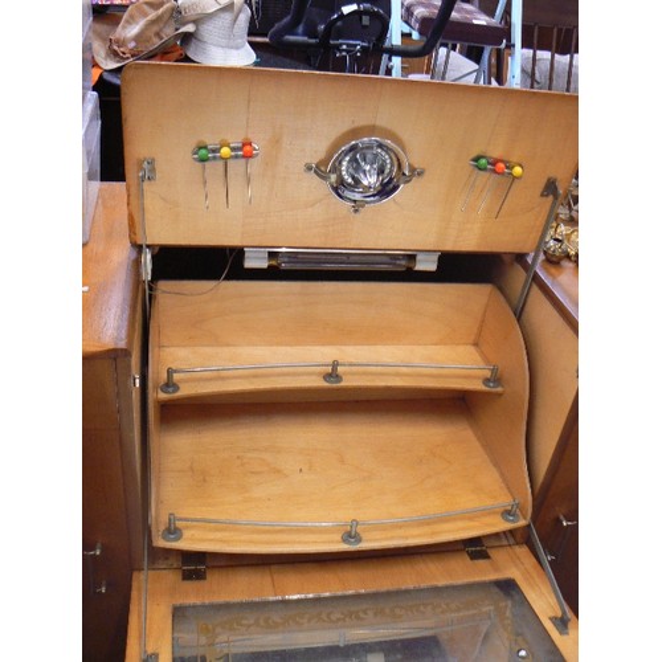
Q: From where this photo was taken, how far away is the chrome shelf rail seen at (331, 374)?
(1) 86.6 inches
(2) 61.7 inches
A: 2
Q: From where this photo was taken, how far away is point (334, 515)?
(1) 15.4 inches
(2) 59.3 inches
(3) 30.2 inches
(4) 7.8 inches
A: 2
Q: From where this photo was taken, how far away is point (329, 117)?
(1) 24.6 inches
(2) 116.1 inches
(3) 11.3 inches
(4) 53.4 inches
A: 4
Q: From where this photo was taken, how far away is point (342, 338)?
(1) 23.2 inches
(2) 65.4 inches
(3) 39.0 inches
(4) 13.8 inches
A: 2
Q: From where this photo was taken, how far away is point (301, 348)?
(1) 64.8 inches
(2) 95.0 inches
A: 1
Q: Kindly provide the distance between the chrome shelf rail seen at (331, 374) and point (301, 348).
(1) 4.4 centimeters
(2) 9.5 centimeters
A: 2
